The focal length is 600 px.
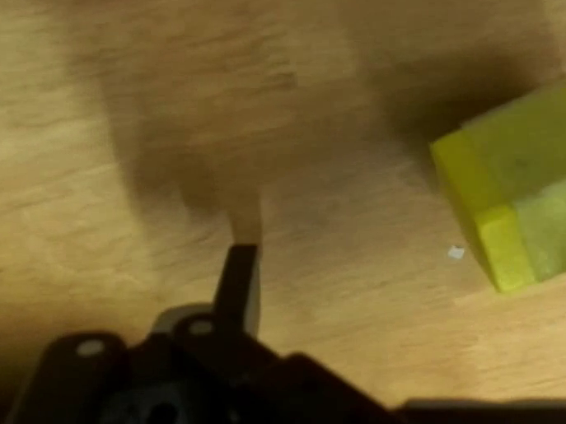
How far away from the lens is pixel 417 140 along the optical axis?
0.524 ft

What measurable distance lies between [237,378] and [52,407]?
2.8cm

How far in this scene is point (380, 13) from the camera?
14.3cm

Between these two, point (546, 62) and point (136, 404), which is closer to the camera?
point (136, 404)

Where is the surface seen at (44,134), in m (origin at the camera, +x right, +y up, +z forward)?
(-0.058, 0.019, 0.153)

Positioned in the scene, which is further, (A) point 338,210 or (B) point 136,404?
(A) point 338,210

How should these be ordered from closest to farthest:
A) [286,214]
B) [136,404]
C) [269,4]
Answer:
[136,404] < [269,4] < [286,214]

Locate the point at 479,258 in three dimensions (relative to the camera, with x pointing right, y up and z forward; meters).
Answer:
(0.045, -0.011, 0.135)

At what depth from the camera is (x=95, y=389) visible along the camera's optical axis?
96mm

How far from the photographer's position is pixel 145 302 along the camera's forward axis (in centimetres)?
18.1

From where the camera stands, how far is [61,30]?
0.463 feet

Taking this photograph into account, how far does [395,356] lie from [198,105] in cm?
10.5

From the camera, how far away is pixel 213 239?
17.2 centimetres

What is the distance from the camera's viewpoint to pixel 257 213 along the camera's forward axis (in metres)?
0.168

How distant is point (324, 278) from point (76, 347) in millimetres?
89

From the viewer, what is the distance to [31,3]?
5.43 inches

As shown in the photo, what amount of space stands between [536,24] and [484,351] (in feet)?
0.354

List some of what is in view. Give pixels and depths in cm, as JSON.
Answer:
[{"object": "block", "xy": [551, 179], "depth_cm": 12.0}]
